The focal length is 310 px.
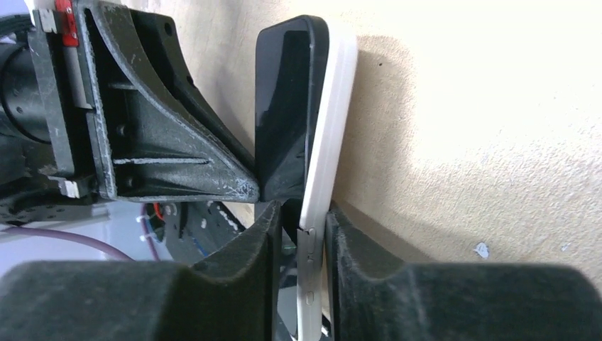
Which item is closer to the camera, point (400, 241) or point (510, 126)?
point (510, 126)

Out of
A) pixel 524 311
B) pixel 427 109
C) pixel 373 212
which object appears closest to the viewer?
pixel 524 311

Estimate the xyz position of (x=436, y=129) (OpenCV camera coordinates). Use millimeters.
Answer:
(50, -18, 119)

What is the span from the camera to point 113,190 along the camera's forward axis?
0.166m

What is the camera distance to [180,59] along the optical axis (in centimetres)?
18.9

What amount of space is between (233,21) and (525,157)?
191 mm

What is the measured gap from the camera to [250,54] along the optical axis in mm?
200

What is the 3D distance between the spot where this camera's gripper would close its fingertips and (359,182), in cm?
3.0

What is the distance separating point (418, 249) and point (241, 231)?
150 millimetres

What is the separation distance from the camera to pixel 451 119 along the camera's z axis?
4.48 inches

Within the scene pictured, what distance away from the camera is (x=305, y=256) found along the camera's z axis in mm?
133

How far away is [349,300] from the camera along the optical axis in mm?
82

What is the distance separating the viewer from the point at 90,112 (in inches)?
6.05

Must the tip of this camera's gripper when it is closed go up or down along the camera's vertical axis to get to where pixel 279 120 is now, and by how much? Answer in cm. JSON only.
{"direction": "up", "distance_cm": 4.2}

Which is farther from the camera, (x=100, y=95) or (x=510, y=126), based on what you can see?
(x=100, y=95)

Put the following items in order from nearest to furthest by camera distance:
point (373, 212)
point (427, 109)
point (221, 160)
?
1. point (427, 109)
2. point (373, 212)
3. point (221, 160)

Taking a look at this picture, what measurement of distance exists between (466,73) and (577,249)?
0.216ft

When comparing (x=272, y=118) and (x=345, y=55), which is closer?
(x=345, y=55)

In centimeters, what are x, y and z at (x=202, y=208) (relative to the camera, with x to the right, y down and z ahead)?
(-9.7, 3.1, 28.8)

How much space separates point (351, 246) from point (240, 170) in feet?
0.319

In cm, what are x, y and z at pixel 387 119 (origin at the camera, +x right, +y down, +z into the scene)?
(3.5, -2.4, 13.4)

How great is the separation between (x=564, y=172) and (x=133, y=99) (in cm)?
18.6

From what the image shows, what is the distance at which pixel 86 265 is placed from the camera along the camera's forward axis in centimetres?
3.5

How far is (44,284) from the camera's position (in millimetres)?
33

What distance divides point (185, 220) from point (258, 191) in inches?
6.95

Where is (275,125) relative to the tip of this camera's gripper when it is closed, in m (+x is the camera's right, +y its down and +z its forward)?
(-0.014, -0.040, 0.003)

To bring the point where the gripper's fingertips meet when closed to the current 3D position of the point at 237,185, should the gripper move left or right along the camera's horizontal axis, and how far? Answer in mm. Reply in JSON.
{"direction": "left", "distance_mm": 37}
